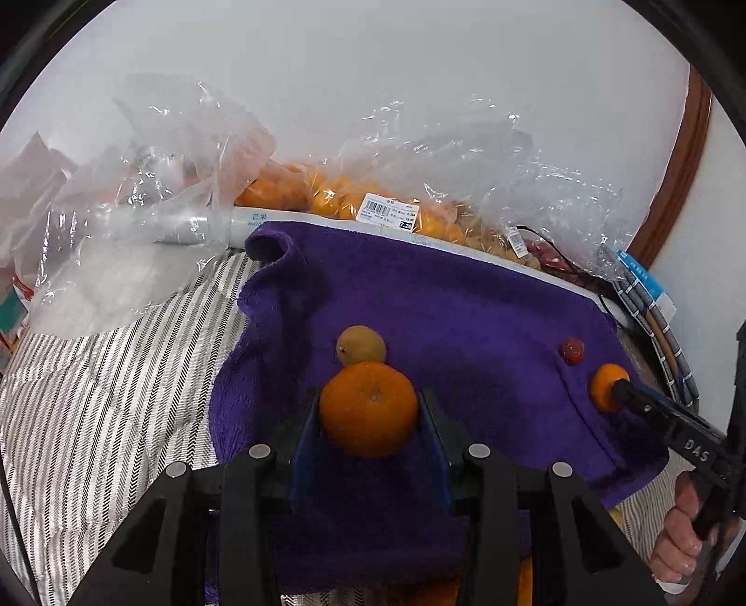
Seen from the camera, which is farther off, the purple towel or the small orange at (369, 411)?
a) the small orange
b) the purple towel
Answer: b
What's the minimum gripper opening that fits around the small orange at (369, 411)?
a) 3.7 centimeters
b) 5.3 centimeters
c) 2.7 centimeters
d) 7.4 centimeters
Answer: a
